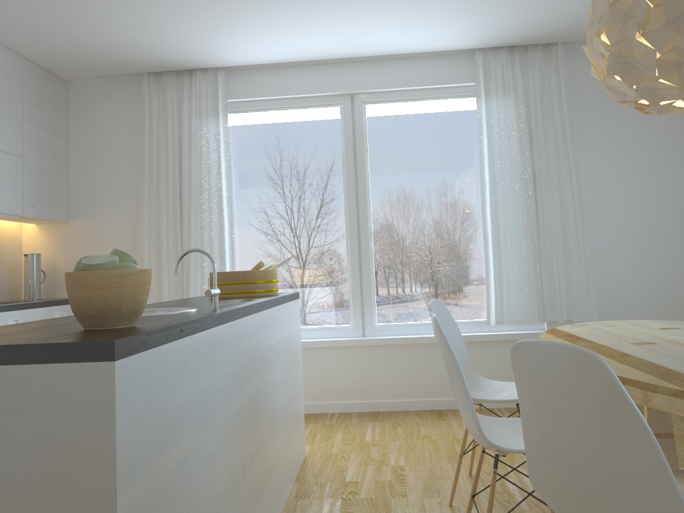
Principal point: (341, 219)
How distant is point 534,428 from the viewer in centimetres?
133

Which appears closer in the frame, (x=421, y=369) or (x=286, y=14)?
(x=286, y=14)

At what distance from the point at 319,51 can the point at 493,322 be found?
2.38 meters

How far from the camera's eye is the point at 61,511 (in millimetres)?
1125

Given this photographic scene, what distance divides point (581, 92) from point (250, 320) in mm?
3416

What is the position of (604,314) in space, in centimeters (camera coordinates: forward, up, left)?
(437, -71, -194)

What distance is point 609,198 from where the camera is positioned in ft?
14.6

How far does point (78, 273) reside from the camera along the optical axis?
1.40 m

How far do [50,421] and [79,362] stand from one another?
12cm

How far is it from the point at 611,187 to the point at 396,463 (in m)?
2.63

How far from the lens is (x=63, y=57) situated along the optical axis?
4297 millimetres

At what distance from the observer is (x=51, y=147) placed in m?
4.55

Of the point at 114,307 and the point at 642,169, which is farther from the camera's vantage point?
the point at 642,169

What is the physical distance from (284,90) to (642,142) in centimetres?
276

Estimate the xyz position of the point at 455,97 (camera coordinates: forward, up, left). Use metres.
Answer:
(4.67, 0.96, -0.90)

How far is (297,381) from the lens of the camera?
3.29m

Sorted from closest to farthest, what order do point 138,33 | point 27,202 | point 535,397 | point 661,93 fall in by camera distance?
point 535,397, point 661,93, point 138,33, point 27,202

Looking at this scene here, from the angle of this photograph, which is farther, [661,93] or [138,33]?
[138,33]

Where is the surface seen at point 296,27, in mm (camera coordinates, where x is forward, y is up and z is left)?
(3965, 1289, 302)

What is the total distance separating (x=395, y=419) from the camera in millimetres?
4165

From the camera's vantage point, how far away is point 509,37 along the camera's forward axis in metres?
4.33

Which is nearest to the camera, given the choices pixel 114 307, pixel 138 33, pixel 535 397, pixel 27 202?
pixel 535 397

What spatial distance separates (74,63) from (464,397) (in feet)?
12.8
